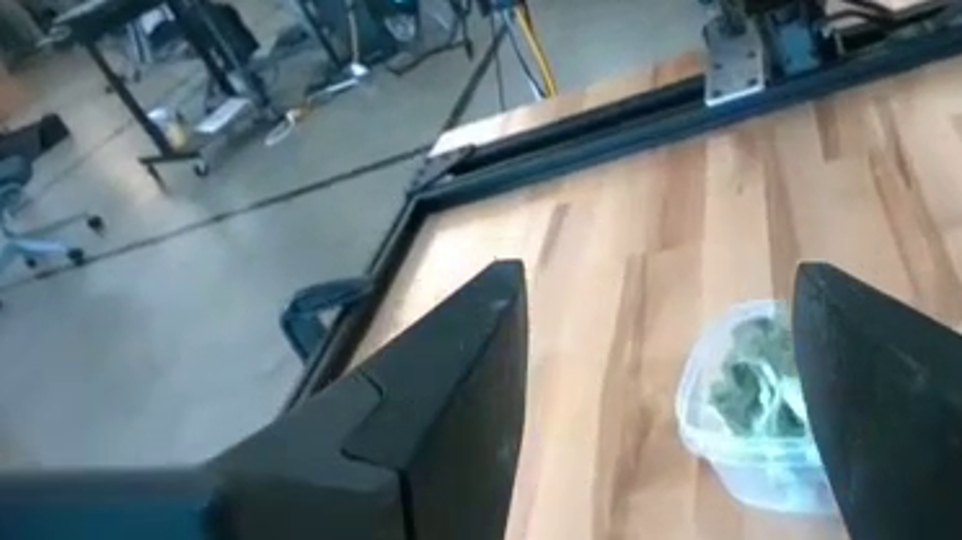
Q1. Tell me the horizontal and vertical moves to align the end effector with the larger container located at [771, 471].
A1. 6 cm to the right and 18 cm down

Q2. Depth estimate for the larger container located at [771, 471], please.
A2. around 33 cm

